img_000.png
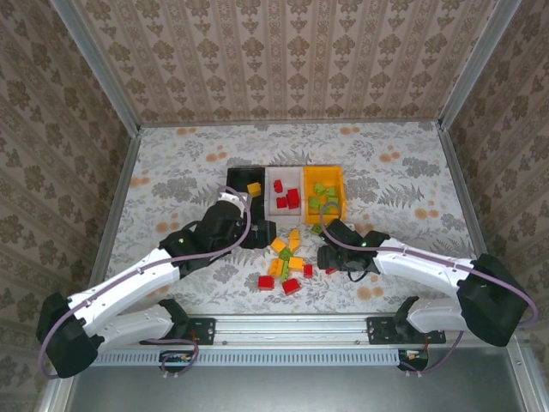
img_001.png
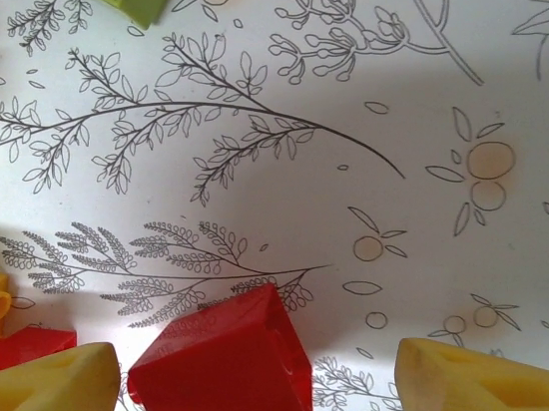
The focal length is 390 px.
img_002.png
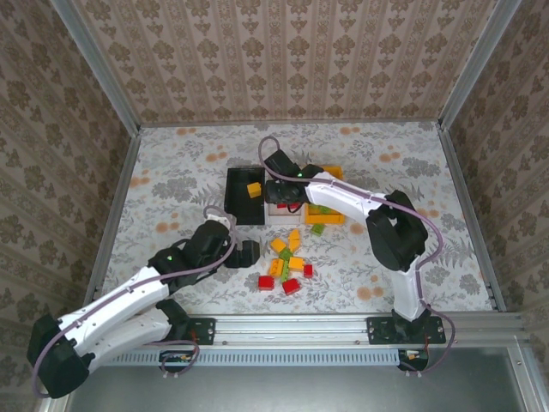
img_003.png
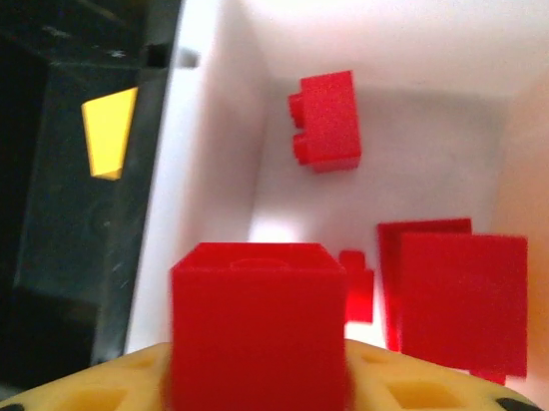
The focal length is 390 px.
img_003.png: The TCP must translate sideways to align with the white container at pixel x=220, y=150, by 1.1cm to the left.
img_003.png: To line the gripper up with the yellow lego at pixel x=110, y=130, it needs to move 5.9cm to the left.
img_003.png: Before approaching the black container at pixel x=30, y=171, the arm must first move 11.6cm to the left and 0.5cm up.
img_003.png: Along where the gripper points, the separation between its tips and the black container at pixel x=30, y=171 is 12.3cm.
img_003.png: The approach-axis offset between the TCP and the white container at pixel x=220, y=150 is 4.8cm.
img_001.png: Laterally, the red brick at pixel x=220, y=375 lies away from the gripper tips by 0.9cm to the left.
